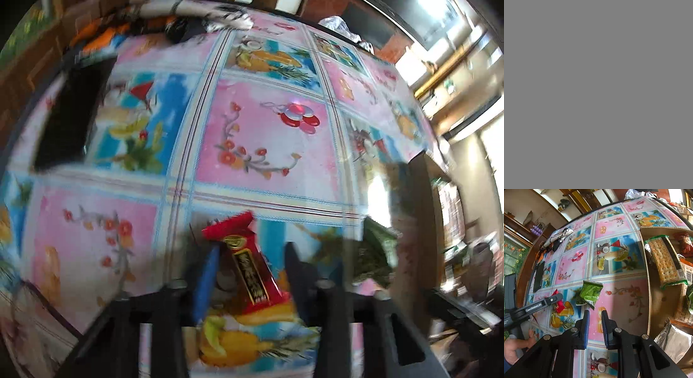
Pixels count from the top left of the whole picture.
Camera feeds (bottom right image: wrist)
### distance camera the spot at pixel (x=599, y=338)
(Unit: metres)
Close to 0.156 m.

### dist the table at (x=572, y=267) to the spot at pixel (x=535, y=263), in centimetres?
It comes to 37.1 cm.

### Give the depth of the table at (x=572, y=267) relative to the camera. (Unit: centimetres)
It's about 27.2 cm away.

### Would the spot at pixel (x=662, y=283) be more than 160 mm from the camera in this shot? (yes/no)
No

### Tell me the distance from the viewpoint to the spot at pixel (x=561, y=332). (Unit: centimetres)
About 20.0 cm.

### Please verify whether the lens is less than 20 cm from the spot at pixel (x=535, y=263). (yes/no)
No

